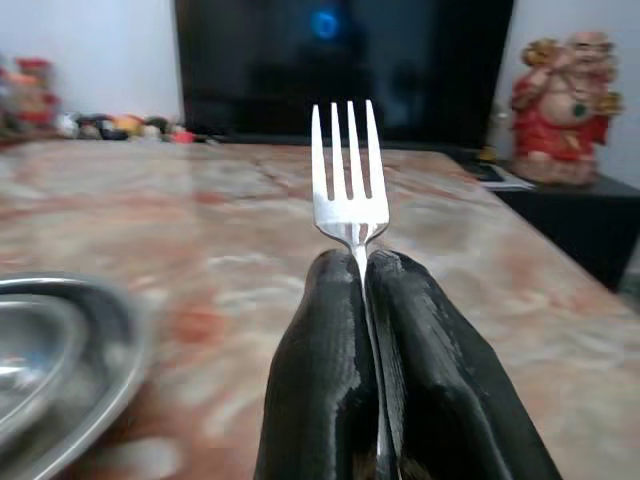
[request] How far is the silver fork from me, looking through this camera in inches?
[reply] The depth of the silver fork is 4.9 inches.
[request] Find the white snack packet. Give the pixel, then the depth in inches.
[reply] I can't answer that: there isn't a white snack packet in the photo.
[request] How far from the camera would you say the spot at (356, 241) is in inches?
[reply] In this image, the depth of the spot at (356, 241) is roughly 4.6 inches.
